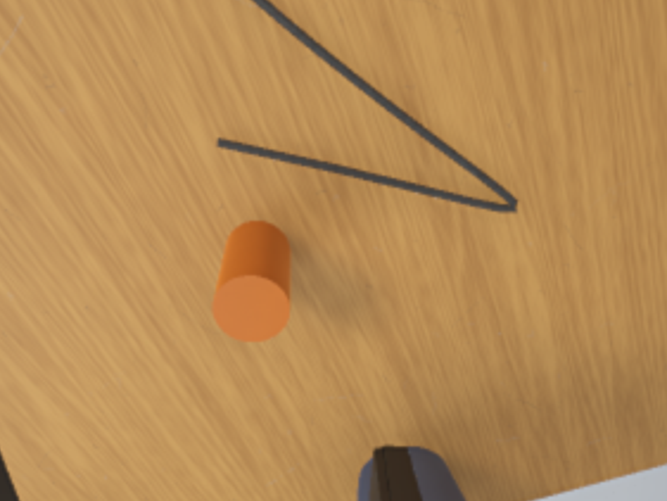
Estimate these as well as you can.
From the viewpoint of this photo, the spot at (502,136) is 28.9 centimeters away.
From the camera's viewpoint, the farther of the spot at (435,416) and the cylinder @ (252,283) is the spot at (435,416).
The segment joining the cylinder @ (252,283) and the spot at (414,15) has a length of 13.3 centimeters.
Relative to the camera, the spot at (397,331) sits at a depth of 33.2 centimeters.
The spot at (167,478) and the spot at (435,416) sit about 18.6 centimeters from each other.
